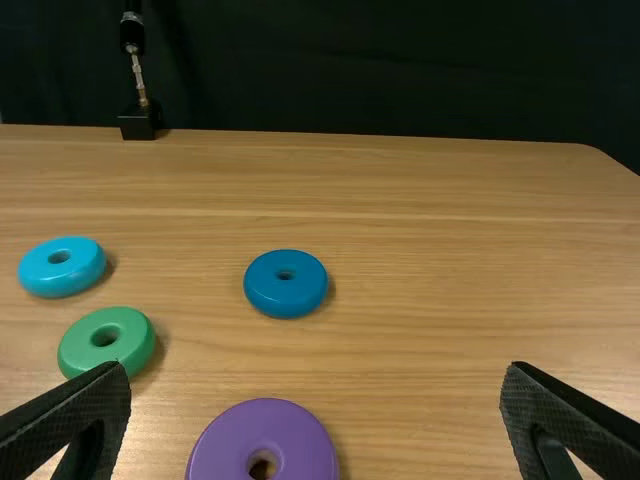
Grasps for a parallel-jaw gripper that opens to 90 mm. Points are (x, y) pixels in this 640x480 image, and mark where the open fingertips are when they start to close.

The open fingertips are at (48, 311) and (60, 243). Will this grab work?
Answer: Yes

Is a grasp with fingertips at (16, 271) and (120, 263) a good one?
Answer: Yes

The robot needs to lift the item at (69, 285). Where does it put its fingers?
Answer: [[7, 293], [118, 253]]

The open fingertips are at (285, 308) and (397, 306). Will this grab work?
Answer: No

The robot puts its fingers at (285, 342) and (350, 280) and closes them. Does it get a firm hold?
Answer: No

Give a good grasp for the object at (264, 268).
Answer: [[230, 289], [339, 288]]

